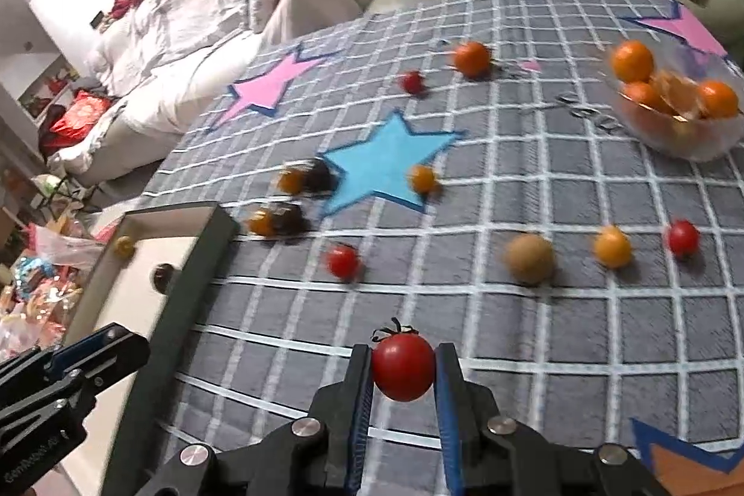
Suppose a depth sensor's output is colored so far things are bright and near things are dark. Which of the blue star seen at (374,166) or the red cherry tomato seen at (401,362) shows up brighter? the blue star
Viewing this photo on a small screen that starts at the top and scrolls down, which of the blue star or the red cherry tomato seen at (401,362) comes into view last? the red cherry tomato
